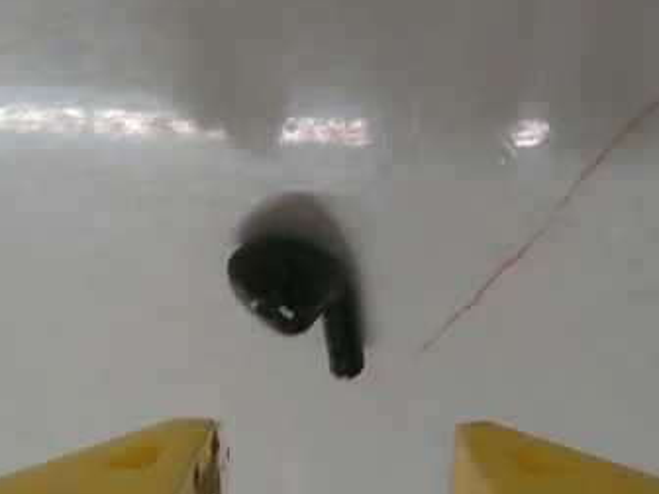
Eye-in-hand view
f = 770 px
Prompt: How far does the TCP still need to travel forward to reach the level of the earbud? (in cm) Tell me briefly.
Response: 2.9 cm from the fingertips.

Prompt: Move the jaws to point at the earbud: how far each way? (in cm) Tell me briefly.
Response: Move the gripper 0.7 cm left and 0.6 cm up.

